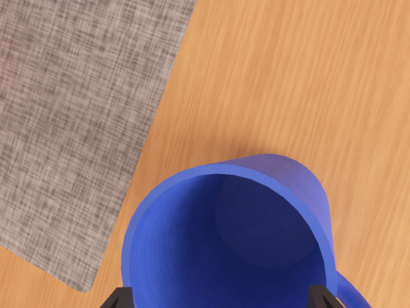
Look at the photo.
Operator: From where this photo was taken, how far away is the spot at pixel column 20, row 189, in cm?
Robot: 28.0 cm
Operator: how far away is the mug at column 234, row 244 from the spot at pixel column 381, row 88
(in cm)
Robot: 12.1 cm
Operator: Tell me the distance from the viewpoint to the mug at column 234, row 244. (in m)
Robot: 0.230 m
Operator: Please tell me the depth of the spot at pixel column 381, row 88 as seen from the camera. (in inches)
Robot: 8.2 in
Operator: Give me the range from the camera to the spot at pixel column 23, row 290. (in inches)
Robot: 11.1 in
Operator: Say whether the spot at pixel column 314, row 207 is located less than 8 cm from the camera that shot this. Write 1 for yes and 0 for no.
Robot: 0
